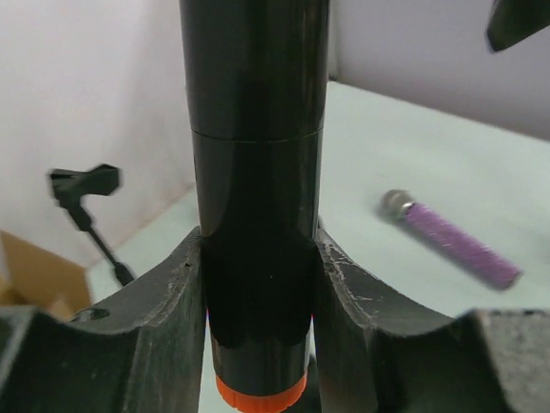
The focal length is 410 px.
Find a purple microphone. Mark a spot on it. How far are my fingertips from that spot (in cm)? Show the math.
Where the fingertips would meet: at (262, 237), depth ≈ 14.9 cm
Purple microphone: at (476, 257), depth ≈ 61.5 cm
Ahead = object depth - fingertip depth = 61.5 - 14.9 = 46.6 cm
Right of the fingertips ≈ 31.7 cm
Down from the fingertips ≈ 9.2 cm
Total distance = sqrt(ahead^2 + right^2 + down^2) = sqrt(46.6^2 + 31.7^2 + 9.2^2) = 57.1 cm
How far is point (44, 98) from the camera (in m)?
0.63
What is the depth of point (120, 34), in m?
0.68
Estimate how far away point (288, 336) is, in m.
0.12
